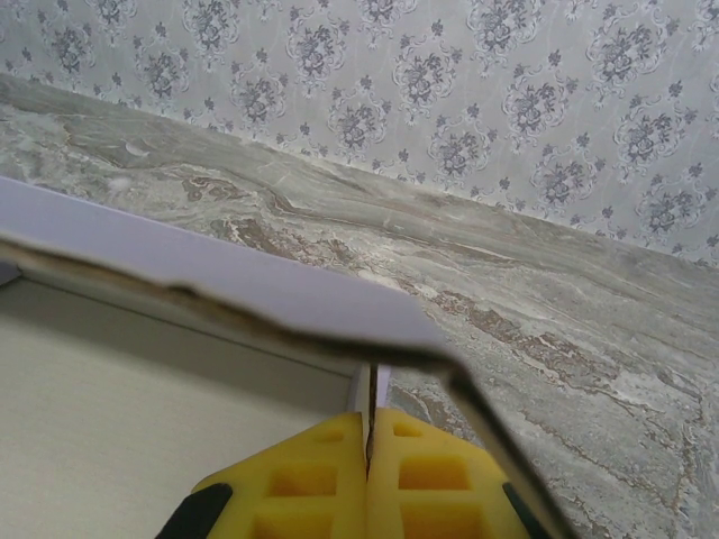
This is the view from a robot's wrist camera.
From the camera's point of view, which is nearer: the point at (264,55) or the point at (619,18)? Answer in a sentence.

The point at (619,18) is closer.

distance from camera to the point at (71,78) (mm)? Roughly is fine. Tell me briefly.

519 mm.

Measure the straight-line distance from the point at (677,266) to the point at (622,177). In mm, please. Roughly is fine. Tell me briefly.

Somewhere around 104 mm.

Is the camera more than 1000 mm away from the point at (677,266)? Answer yes or no.

no

Depth of the point at (343,210) from the viewer (mm)? Roughly is fine. Tell me briefly.

Roughly 378 mm.

Give me the depth of the point at (622,177). In mm, please. Roughly is fine. Answer in a sentence.

The depth is 455 mm.

